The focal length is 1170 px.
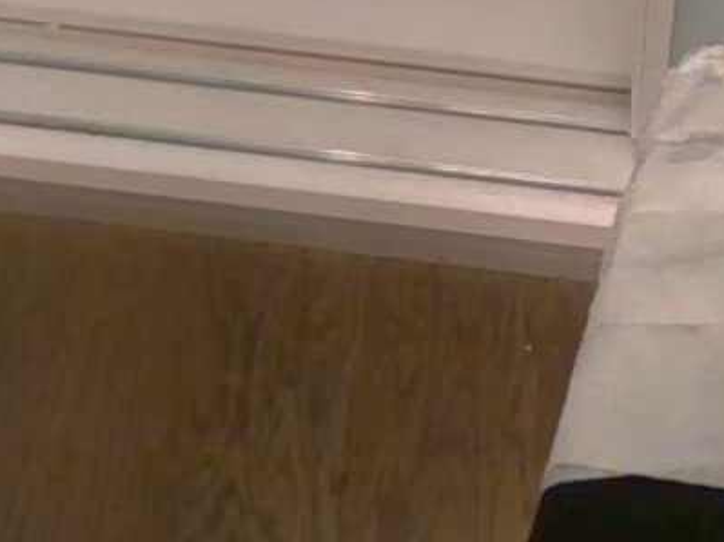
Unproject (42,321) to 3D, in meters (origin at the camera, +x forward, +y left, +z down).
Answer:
(0.830, 0.199, 0.031)

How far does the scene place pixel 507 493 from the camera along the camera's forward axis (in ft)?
2.411

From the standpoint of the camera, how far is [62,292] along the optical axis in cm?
83.5

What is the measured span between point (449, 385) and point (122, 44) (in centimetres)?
30.7

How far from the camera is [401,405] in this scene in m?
0.768

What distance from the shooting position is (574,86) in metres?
0.736

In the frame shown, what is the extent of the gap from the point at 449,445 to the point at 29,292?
0.976 feet

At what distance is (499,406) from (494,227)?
115mm

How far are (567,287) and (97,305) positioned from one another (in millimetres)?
308

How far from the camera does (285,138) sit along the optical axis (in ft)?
2.497

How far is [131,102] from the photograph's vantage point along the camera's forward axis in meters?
0.788

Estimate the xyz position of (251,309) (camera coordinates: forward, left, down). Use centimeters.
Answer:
(80.8, 6.7, 2.4)

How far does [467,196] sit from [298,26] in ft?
0.533

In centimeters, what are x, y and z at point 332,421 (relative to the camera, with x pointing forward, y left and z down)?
(77.2, 1.3, 9.4)

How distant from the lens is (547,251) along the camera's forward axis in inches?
29.76

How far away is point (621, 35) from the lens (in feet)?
2.415

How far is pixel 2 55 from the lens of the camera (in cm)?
81.6
